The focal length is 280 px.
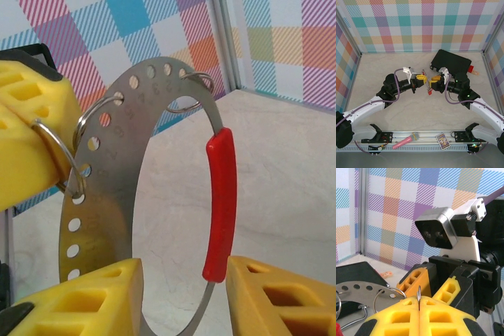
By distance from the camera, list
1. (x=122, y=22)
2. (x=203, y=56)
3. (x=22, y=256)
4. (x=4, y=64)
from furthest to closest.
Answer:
(x=203, y=56) → (x=122, y=22) → (x=22, y=256) → (x=4, y=64)

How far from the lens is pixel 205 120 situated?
741 millimetres

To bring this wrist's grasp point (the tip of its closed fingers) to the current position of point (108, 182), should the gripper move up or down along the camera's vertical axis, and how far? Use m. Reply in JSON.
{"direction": "up", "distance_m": 0.031}

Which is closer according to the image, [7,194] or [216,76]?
[7,194]

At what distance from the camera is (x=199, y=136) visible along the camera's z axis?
0.684 m

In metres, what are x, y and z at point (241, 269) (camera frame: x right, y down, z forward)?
(0.021, 0.029, 0.078)

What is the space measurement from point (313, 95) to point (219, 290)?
523 millimetres

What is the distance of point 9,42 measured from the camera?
0.580 m

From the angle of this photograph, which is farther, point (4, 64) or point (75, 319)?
point (4, 64)

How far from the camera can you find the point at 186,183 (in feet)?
1.829

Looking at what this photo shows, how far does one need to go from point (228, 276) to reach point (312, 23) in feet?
2.113

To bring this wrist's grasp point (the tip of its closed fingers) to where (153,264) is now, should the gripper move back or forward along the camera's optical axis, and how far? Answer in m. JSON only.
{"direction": "forward", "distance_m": 0.336}

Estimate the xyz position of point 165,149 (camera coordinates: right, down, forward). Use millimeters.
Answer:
(-5, -44, 683)

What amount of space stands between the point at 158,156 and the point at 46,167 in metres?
0.598

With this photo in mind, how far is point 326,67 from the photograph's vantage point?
1.898ft

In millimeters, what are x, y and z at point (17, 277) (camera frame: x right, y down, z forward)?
(-273, 199, 506)

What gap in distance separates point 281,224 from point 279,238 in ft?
0.087

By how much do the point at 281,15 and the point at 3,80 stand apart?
0.680 meters

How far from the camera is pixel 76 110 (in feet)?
0.318

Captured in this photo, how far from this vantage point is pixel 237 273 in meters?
0.076

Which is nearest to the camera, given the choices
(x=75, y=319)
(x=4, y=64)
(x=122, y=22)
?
(x=75, y=319)

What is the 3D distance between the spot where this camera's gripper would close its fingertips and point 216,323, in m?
0.289

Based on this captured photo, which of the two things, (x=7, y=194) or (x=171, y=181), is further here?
(x=171, y=181)

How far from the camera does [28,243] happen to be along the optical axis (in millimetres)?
572

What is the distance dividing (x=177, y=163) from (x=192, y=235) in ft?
0.705

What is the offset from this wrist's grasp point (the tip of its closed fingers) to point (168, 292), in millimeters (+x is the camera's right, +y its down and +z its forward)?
(-5, 139, 292)

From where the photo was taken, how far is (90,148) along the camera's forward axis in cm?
8.9
